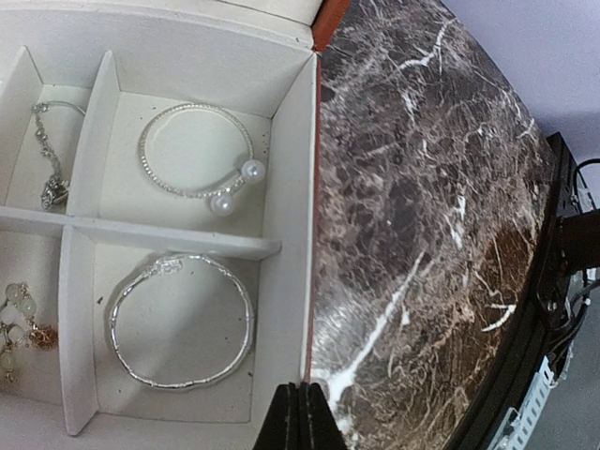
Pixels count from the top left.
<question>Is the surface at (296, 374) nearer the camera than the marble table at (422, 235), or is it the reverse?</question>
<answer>The surface at (296, 374).</answer>
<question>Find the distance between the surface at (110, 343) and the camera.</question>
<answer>12.2 cm.</answer>
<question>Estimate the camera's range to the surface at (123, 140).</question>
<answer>14.2 cm.</answer>
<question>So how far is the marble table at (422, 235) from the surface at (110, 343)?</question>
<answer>19.3 cm.</answer>
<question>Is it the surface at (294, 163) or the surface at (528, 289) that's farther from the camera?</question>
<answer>The surface at (528, 289).</answer>
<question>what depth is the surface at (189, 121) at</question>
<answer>15.5 cm.</answer>
